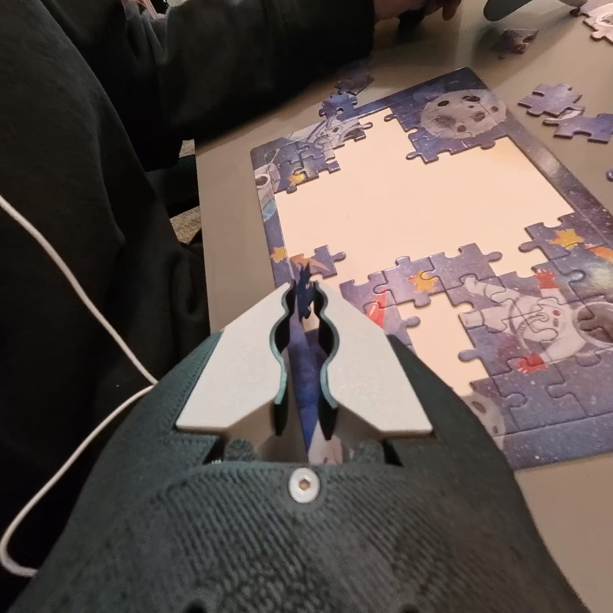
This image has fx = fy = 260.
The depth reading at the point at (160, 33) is 10.1 inches.
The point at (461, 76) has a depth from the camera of 9.3 inches.
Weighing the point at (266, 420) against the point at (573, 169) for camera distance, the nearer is the point at (266, 420).
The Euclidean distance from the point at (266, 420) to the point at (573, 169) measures 10.0 inches.
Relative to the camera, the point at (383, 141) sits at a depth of 9.0 inches.
